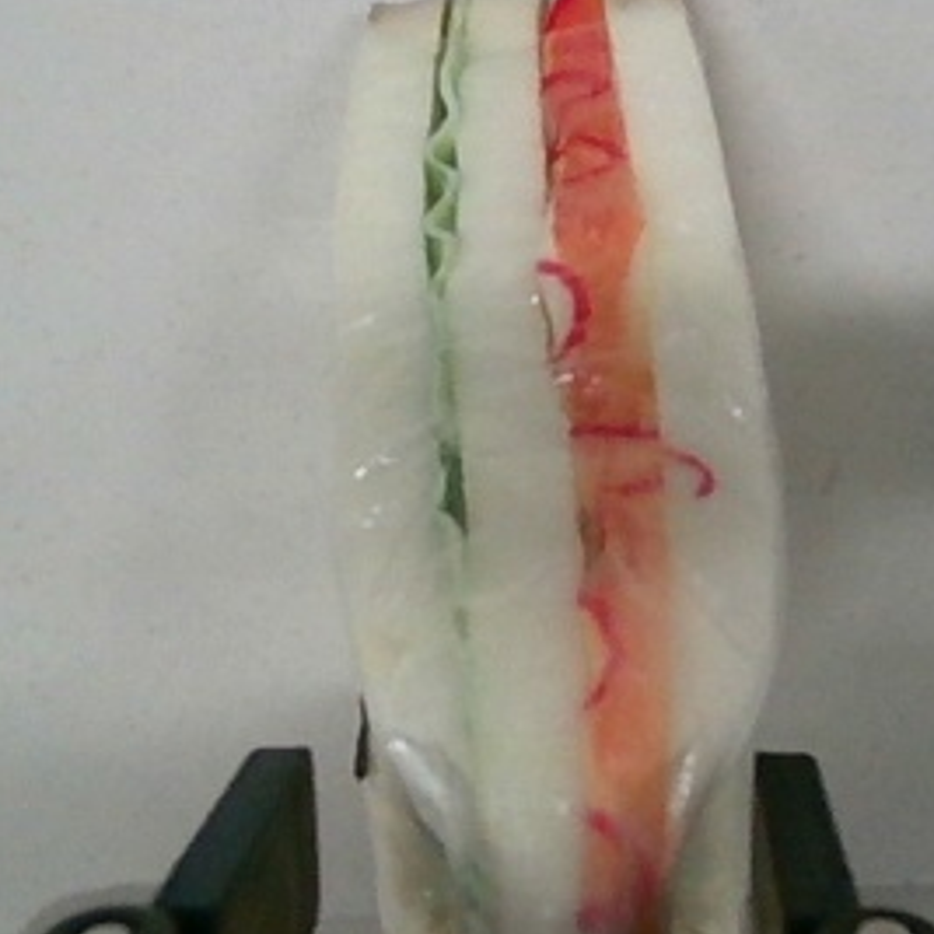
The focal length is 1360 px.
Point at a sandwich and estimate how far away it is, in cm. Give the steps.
Position in the image: (550, 536)
Endpoints: (345, 595), (781, 560)
Apparent span = √((781 − 345)² + (595 − 560)²) = 437 px
Physical span ≈ 4.9 cm
Depth = focal length × physical span / apparent span = 1360 × 4.9 / 437 = 15.2 cm
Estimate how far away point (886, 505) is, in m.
0.218
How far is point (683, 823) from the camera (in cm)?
13.8
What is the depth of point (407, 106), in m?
0.187
